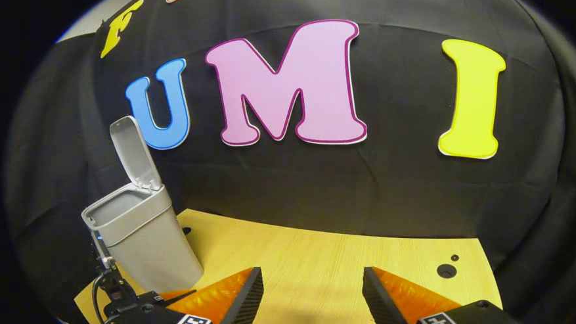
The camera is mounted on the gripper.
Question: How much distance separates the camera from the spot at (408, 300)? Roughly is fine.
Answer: 7 cm

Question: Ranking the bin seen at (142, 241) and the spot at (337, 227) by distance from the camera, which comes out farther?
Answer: The spot at (337, 227)

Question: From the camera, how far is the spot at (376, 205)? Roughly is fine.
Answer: 48 cm

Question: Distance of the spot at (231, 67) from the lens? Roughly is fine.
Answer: 44 cm

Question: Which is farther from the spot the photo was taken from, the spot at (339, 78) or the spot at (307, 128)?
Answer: The spot at (307, 128)

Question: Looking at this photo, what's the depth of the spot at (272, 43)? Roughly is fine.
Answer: 39 cm

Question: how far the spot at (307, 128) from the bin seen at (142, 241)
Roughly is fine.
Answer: 45 cm

